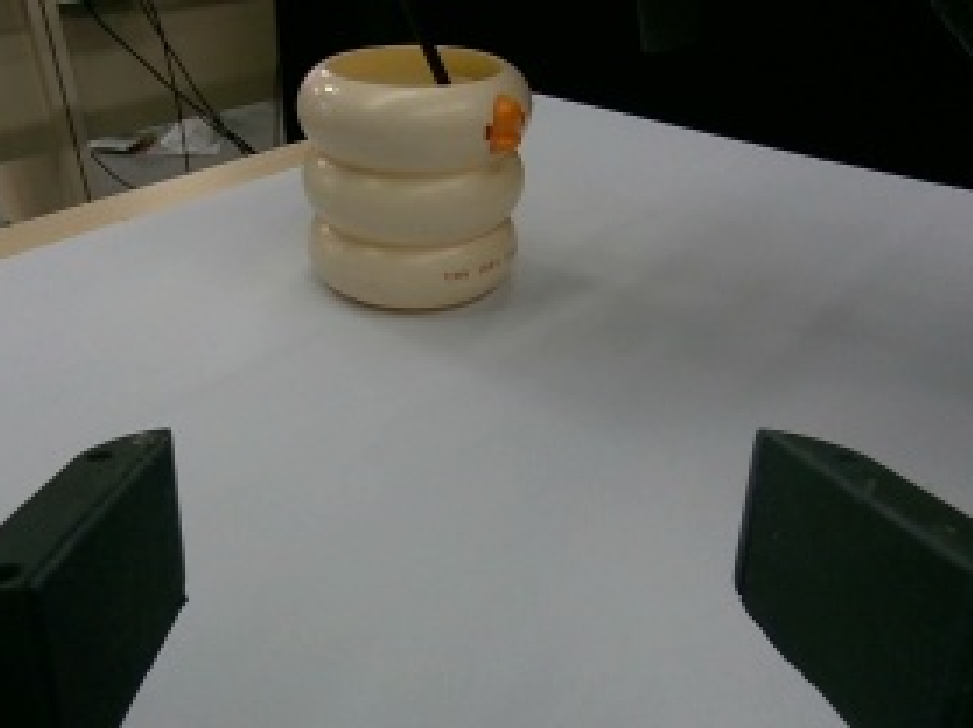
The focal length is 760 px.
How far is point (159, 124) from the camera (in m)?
1.716
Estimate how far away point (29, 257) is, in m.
0.408
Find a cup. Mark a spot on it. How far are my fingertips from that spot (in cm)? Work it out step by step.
Where the fingertips would meet: pixel (464, 470), depth ≈ 11.4 cm
Cup: pixel (411, 173), depth ≈ 31.3 cm
Ahead = object depth - fingertip depth = 31.3 - 11.4 = 19.9 cm
Right of the fingertips ≈ -0.5 cm
Down from the fingertips ≈ -11.0 cm
Total distance = √(ahead² + right² + down²) = √(19.9² + (-0.5)² + (-11.0)²) = 22.7 cm
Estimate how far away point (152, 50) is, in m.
1.636
